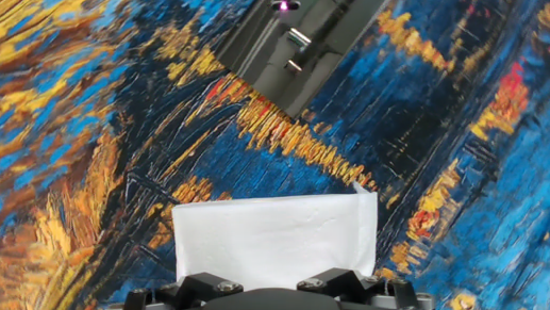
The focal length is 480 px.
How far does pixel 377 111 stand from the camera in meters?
0.47

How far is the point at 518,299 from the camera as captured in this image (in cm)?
48.7

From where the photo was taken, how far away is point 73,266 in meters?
0.45

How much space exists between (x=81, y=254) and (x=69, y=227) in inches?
1.06

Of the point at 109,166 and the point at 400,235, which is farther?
the point at 400,235

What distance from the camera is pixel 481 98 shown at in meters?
0.48

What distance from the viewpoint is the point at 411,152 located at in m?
0.47

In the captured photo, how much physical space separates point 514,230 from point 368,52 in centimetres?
22.9

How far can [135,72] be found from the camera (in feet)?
1.46

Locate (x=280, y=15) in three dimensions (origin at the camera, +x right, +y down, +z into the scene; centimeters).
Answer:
(0.5, -13.1, 45.2)

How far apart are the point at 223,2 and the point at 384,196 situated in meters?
0.24

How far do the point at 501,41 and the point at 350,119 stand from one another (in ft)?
0.56

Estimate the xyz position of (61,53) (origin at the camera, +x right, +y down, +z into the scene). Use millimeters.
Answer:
(-194, -92, 437)

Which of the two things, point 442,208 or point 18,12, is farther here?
point 442,208

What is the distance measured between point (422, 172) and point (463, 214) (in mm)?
59

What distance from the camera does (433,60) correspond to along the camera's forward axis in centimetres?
47.0

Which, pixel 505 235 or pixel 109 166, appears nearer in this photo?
pixel 109 166

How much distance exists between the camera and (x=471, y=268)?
18.96 inches

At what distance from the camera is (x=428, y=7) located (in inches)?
18.36

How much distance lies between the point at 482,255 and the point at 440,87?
0.17 metres

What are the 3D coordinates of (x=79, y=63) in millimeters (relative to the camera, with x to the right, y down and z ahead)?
(-178, -83, 439)
